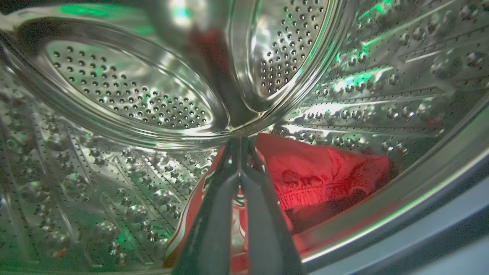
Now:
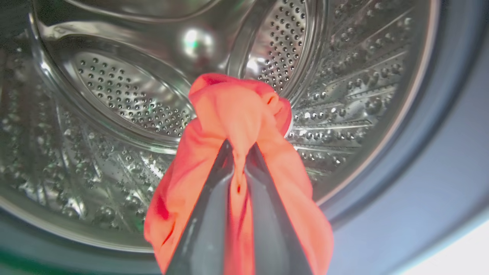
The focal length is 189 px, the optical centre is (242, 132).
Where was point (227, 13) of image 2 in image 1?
out of view
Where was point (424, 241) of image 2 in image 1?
out of view
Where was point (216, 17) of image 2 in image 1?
out of view
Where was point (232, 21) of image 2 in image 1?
out of view
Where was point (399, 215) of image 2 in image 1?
out of view
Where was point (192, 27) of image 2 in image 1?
out of view
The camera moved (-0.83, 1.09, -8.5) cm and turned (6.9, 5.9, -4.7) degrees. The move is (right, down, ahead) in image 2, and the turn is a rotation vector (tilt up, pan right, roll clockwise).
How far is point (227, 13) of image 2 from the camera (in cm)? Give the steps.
In image 1: out of view, so can't triangulate
Depth ≈ 34.8 cm
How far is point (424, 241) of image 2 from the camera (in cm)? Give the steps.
In image 1: out of view, so can't triangulate
Depth ≈ 14.1 cm
